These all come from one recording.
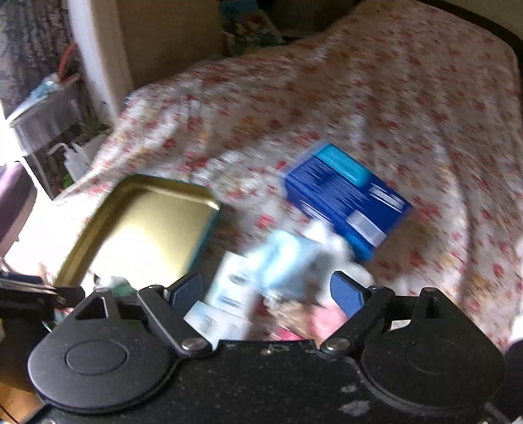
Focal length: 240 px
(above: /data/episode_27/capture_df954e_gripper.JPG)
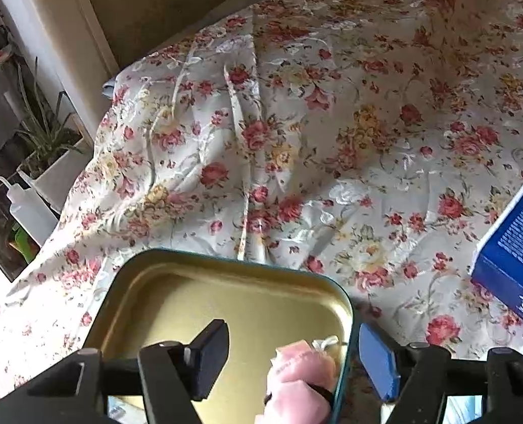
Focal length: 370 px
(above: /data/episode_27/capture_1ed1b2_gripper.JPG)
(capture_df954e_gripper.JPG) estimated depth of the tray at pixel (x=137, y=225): 35 centimeters
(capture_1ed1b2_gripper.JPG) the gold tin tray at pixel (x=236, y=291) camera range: 31 centimeters
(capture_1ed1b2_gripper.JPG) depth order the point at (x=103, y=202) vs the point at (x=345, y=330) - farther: the point at (x=103, y=202)
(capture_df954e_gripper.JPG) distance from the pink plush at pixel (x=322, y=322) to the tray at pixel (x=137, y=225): 30 centimeters
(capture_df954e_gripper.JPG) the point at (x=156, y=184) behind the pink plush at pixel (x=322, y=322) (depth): 16 centimeters
